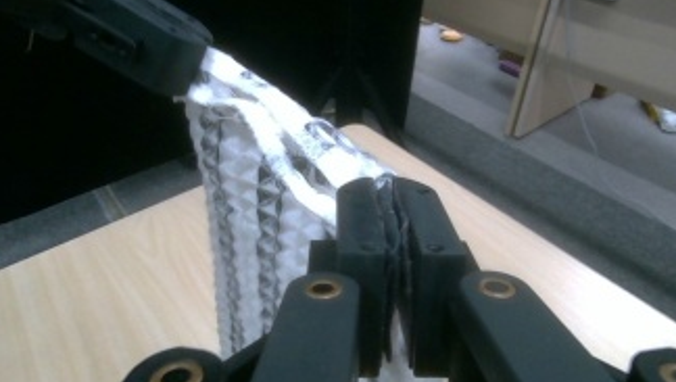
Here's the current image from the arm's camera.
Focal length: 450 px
straight-line distance the cloth at pixel <253, 184> to the spot at pixel <368, 134>: 0.545 m
d_depth(the spot at pixel <493, 149>, the cloth at pixel <253, 184>): 1.622 m
the spot at pixel <668, 101> distance from lens: 1.369 m
3D distance between the spot at pixel <184, 138> and the spot at pixel <493, 149>: 1.144 m
closer to viewer the spot at pixel <368, 134> vs the spot at pixel <184, 138>: The spot at pixel <368, 134>
the spot at pixel <49, 90> camera distance: 1.145 m
